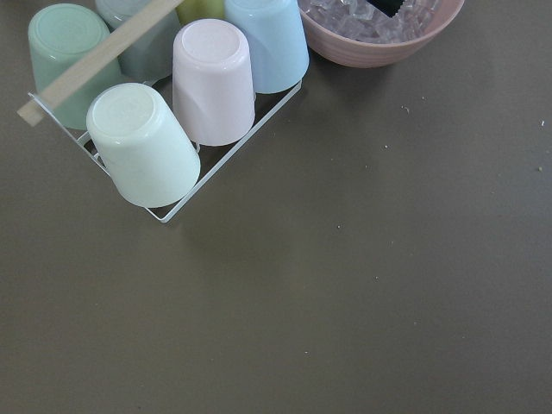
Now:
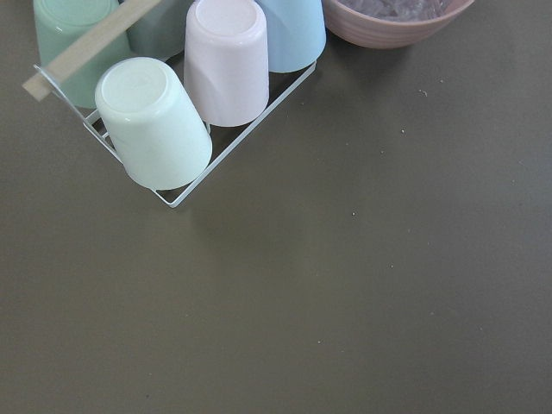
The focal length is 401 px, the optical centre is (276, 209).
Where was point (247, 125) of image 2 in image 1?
[234, 144]
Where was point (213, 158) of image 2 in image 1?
[202, 175]
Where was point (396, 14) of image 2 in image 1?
[377, 35]
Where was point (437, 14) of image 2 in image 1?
[416, 34]
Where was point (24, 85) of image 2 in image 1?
[19, 112]
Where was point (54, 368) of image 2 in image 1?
[48, 381]
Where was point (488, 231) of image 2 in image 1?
[470, 242]
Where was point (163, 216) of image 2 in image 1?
[154, 231]
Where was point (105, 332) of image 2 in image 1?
[98, 345]
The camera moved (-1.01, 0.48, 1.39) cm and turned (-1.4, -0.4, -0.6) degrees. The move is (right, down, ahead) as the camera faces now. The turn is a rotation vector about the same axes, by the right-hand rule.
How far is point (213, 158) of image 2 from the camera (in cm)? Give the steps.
Same point in image 1: (202, 175)
Lens distortion: small
With the camera's turn undone = (202, 175) rotated by (1.4, 0.4, 0.6) degrees = (205, 164)
Disparity in x = 205 - 213 = -8 px, too small to triangulate
Depth by eye: about 42.4 cm
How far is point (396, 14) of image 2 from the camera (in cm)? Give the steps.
Same point in image 1: (377, 35)
Lens distortion: small
With the camera's turn undone = (377, 35) rotated by (1.4, 0.4, 0.6) degrees = (383, 24)
Disparity in x = 383 - 396 = -13 px
Pixels from centre = 383 - 276 = 107 px
Depth = (focal length * move right - pixels from centre * move ahead) / disparity = (401 * (-1.01) - 107 * 1.39) / (-13) = (-405.01 - 148.73) / (-13) = -553.74 / (-13) = 42.6 cm
